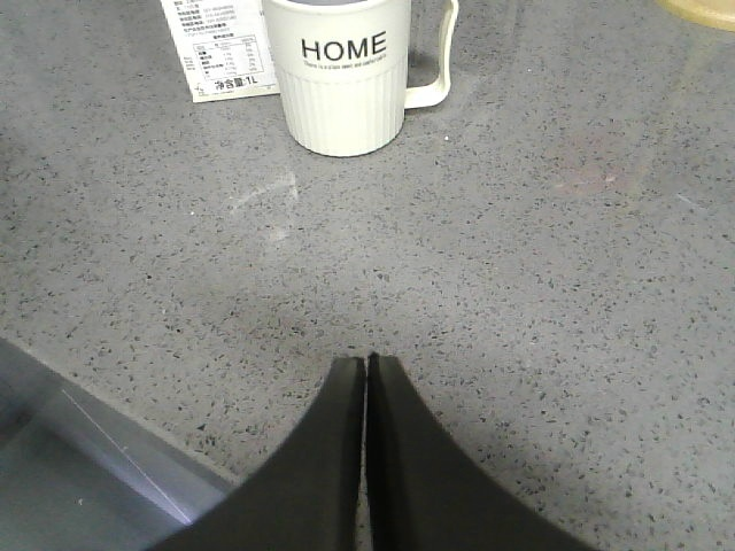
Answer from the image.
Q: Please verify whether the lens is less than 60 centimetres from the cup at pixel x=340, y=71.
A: Yes
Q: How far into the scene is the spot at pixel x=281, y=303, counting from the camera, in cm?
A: Approximately 27.0 centimetres
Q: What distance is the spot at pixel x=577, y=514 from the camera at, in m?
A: Approximately 0.209 metres
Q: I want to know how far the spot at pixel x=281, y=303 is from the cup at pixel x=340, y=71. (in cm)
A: Approximately 12.2 centimetres
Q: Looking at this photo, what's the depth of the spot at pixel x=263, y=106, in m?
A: Approximately 0.370 metres
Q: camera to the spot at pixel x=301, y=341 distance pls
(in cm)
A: Approximately 25.7 centimetres
